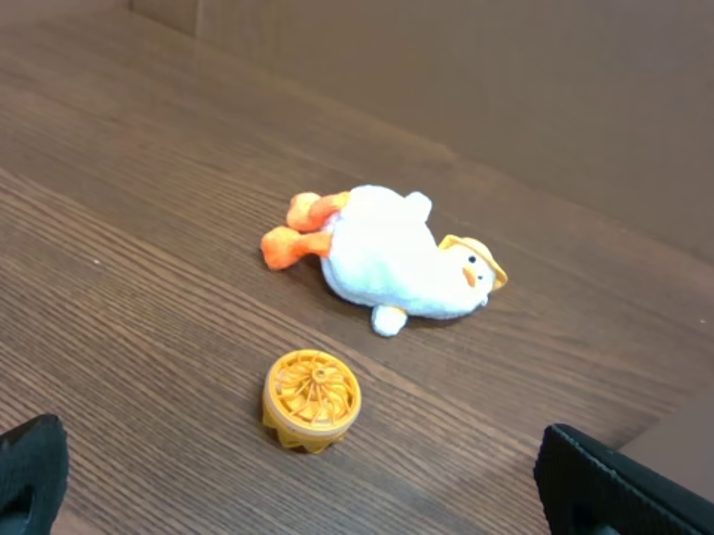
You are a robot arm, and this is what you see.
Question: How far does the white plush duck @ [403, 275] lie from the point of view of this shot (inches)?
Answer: 12.2 in

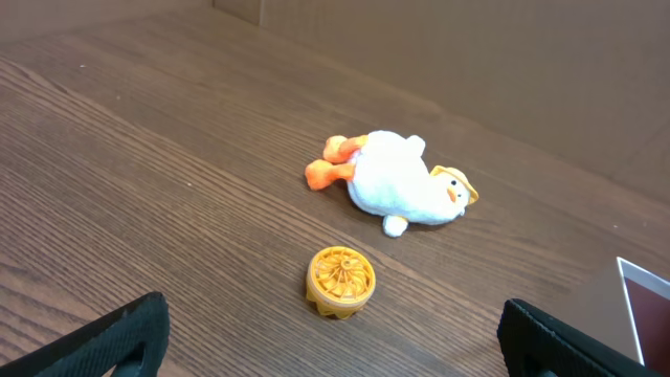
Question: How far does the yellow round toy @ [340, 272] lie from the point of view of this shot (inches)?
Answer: 9.9 in

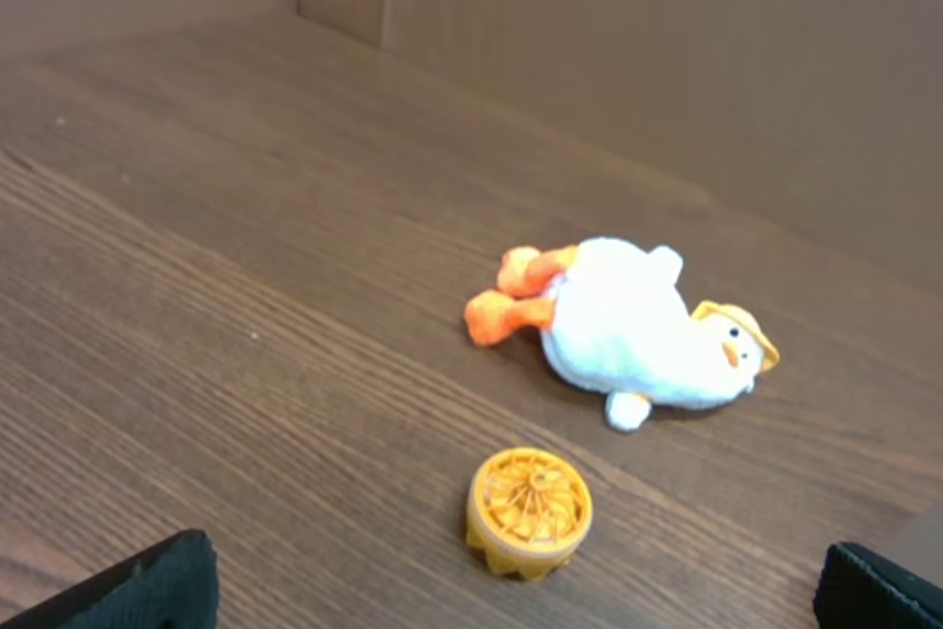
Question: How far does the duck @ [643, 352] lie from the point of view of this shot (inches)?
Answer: 12.2 in

